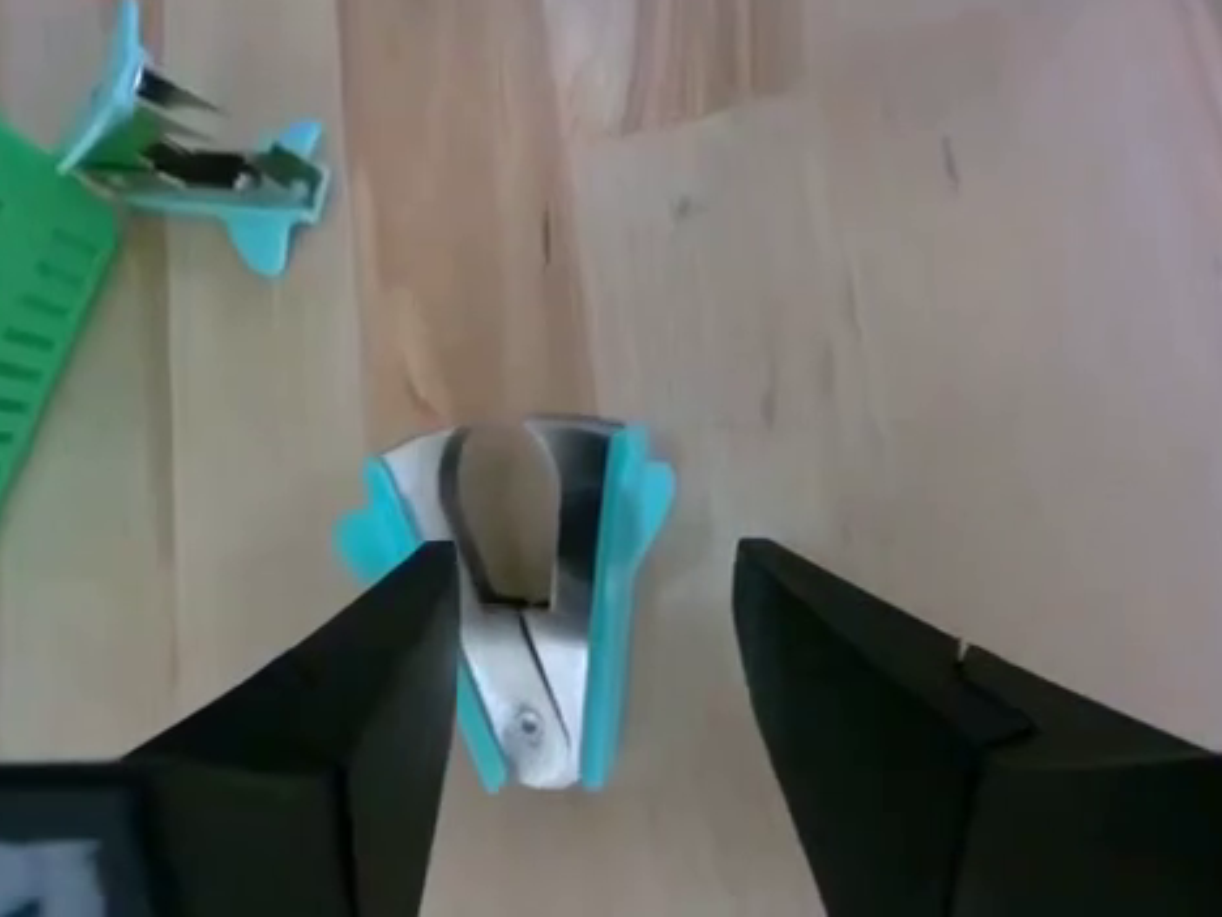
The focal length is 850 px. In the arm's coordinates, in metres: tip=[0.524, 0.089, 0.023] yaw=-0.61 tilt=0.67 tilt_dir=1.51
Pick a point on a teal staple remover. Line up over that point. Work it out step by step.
Teal staple remover: at (528, 599)
Going straight down, the gripper lands at: (667, 594)
Gap right in the picture: about -0.017 m
Gap up in the picture: about -0.001 m
Picture right, in the arm's axes = (cos(yaw), sin(yaw)) = (cos(-0.61), sin(-0.61)) = (0.820, -0.573)
Picture up, in the arm's axes = (-sin(yaw), cos(yaw)) = (0.573, 0.820)
Move = gap right * picture right + gap up * picture up = -0.017 * (0.820, -0.573) + (-0.001) * (0.573, 0.820) = (-0.015, 0.009) m
New position = tip + move = (0.524, 0.089) + (-0.015, 0.009) = (0.509, 0.098) m
Length of the move = sqrt((-0.015)^2 + 0.009^2) = 0.017 m
Already lined up (within 0.02 m)? 0.017 < 0.02, so yes
